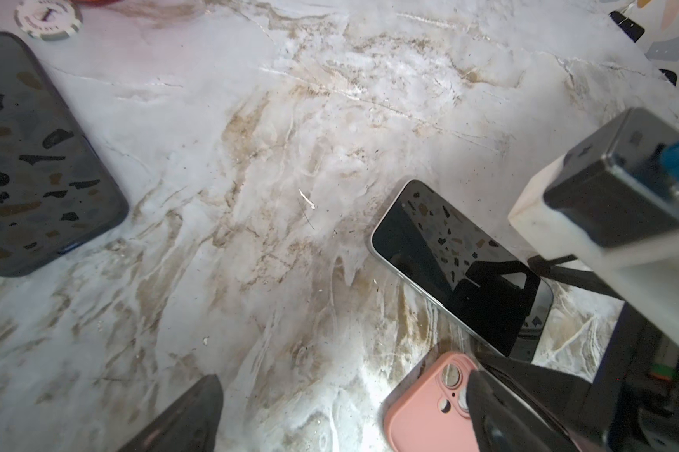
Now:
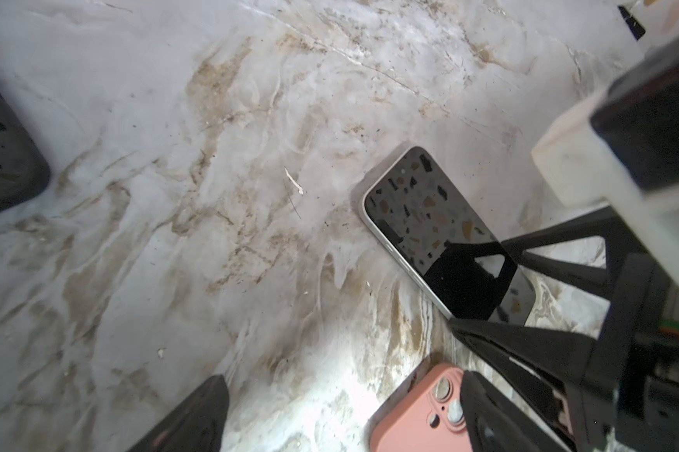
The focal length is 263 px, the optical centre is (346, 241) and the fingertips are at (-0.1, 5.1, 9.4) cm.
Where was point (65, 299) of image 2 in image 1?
[137, 299]
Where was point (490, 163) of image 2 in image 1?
[485, 168]
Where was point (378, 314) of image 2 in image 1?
[385, 308]
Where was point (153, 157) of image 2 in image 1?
[198, 189]
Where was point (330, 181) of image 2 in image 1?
[337, 196]
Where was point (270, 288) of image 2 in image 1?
[290, 287]
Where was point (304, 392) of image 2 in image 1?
[322, 375]
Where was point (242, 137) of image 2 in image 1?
[264, 168]
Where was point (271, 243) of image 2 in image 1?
[290, 250]
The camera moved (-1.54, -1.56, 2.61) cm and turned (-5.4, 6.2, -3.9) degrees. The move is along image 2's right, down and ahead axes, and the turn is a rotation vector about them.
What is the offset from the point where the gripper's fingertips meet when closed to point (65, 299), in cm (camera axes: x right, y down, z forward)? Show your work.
Same point in image 1: (137, 299)
Lens distortion: small
With the camera's turn undone = (137, 299) rotated by (5.4, -6.2, 3.9) degrees = (87, 261)
Parallax in y = 261 - 299 = -38 px
Pixels from centre = 261 - 241 = 20 px
Depth = (focal length × move down - pixels from centre × move ahead) / parallax = (263 × (-1.56) - 20 × 2.61) / (-38) = (-410.28 - 52.2) / (-38) = -462.48 / (-38) = 12.2 cm
Right of the camera ≈ -13.1 cm
Down from the camera ≈ 2.5 cm
From the fingertips = (right, down, depth) - fingertips = (-13.1, 2.5, 12.2) - (-0.1, 5.1, 9.4) = (-13.0, -2.6, 2.8) cm
Between the fingers? no
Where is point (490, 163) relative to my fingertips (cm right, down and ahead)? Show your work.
Same point in image 1: (485, 168)
Lens distortion: small
With the camera's turn undone = (485, 168) rotated by (5.4, -6.2, 3.9) degrees = (459, 154)
Parallax in x = 459 - 490 = -31 px
Pixels from centre = 459 - 346 = 113 px
Depth = (focal length × move right - pixels from centre × move ahead) / parallax = (263 × (-1.54) - 113 × 2.61) / (-31) = (-405.02 - 294.93) / (-31) = -699.95 / (-31) = 22.6 cm
Right of the camera ≈ 12.5 cm
Down from the camera ≈ -6.4 cm
From the fingertips = (right, down, depth) - fingertips = (12.5, -6.4, 22.6) - (-0.1, 5.1, 9.4) = (12.6, -11.5, 13.2) cm
Between the fingers? no
